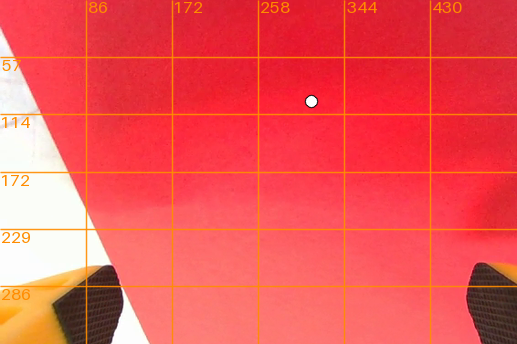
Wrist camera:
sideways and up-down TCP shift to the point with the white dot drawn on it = 0.4 centimetres to the right, 4.3 centimetres up
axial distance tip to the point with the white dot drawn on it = 1.8 centimetres
